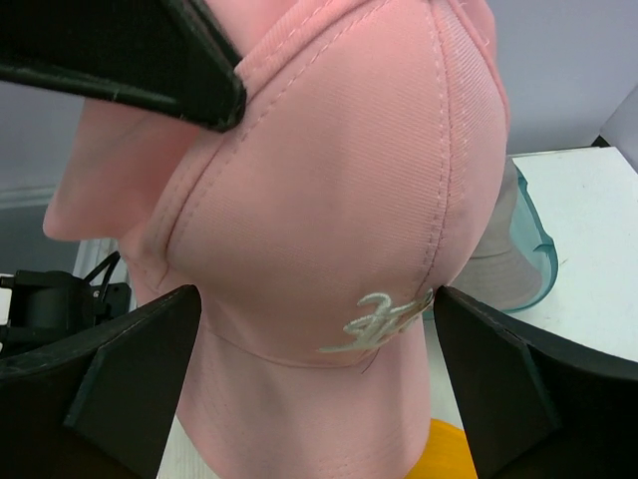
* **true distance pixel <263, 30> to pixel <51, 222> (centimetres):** 10.3
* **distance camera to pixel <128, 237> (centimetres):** 14.3
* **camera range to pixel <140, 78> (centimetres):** 9.3
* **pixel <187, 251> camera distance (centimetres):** 12.0
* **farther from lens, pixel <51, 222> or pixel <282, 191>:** pixel <51, 222>
